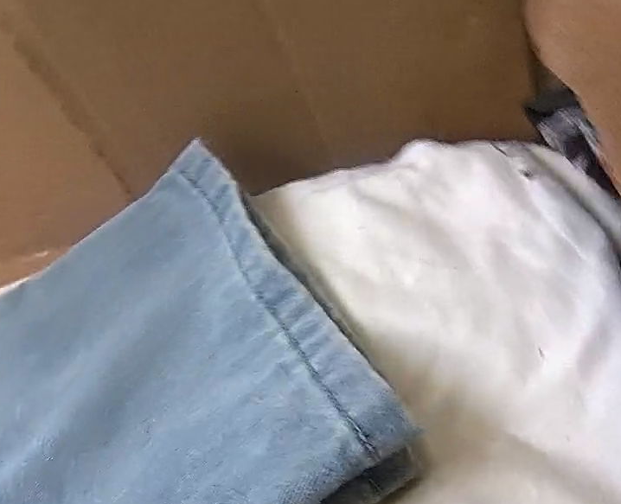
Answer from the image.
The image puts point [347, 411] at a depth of 7.4 in.
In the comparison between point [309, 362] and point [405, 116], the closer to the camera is point [309, 362].
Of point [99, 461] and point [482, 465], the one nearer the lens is point [482, 465].
